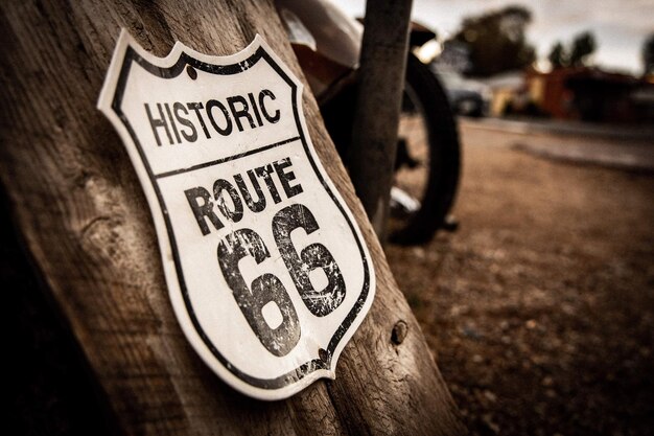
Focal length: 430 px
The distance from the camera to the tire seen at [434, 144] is 129.6 centimeters.
